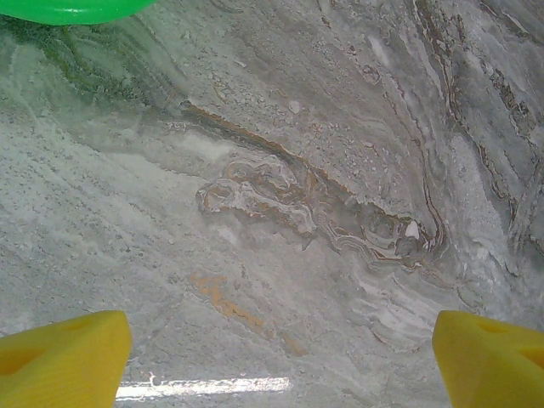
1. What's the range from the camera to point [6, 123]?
18.0 cm from the camera.
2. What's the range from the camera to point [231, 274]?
24.5 cm from the camera.
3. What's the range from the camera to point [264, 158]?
25.6 cm from the camera.
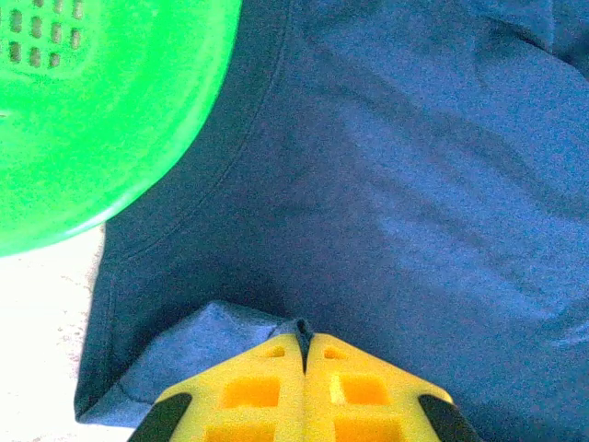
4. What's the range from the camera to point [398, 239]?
24.2 cm from the camera.
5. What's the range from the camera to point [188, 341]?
19.7 cm from the camera.
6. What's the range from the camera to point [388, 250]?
24.2 cm from the camera.
